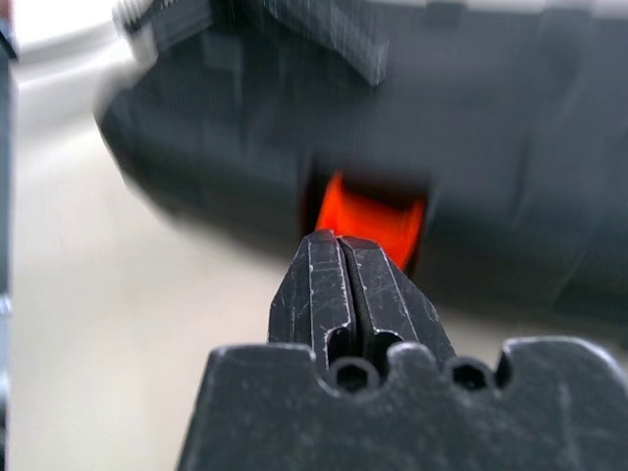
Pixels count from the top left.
How far does the camera sit from the latch at (379, 215) in inches? Tell me briefly.
=> Approximately 4.3 inches.
Would you say the point at (613, 328) lies more than 10 inches from where the camera is? Return a boolean.
=> False
Find the distance between the point at (124, 274) and the camera. (Unit: inches) Tell me briefly.
=> 6.7 inches, roughly.
What's the camera depth reading for the point at (26, 81) in inches? Tell me briefly.
=> 10.5 inches.
In terms of distance from the camera, by what margin does the point at (165, 71) exceed the point at (294, 449) in inches? Tell me briefly.
=> Something like 4.2 inches.
